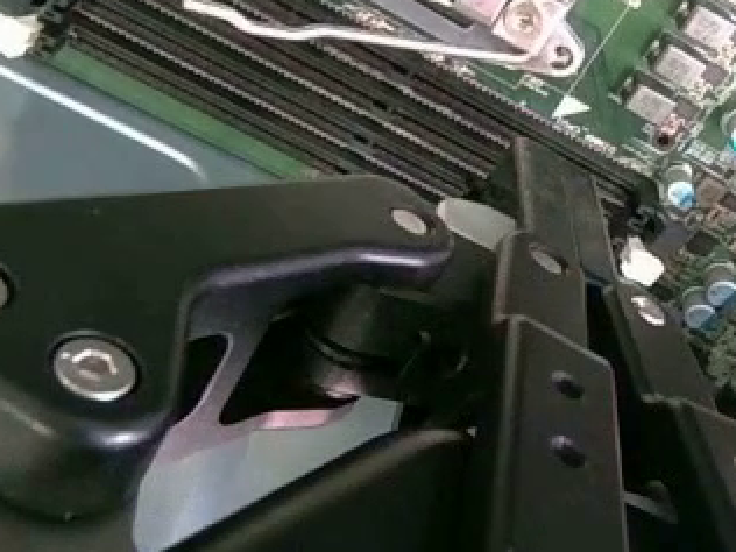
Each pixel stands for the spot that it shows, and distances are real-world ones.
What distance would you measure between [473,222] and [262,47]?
98 mm

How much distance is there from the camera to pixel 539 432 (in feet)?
0.267

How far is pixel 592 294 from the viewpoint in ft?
0.402

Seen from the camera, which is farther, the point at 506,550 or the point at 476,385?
the point at 476,385

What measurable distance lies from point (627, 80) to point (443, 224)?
105 millimetres

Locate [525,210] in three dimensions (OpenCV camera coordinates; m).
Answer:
(0.023, -0.009, 0.133)

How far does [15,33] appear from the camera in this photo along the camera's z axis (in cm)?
20.0

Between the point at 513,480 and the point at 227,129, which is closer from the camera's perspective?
the point at 513,480

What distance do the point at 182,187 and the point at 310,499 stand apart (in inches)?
6.04

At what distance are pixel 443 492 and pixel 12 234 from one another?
0.044m

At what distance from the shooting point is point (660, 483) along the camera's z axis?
0.305 ft

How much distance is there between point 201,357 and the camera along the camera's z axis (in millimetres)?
98

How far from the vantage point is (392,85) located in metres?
0.211

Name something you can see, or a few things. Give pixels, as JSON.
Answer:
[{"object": "thin wire lever", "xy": [322, 31]}]

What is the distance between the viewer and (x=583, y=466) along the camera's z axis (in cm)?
8.0

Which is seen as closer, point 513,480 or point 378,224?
point 513,480

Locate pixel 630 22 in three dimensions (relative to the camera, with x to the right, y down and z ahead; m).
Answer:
(0.057, -0.055, 0.194)

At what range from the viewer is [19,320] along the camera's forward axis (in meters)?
0.075
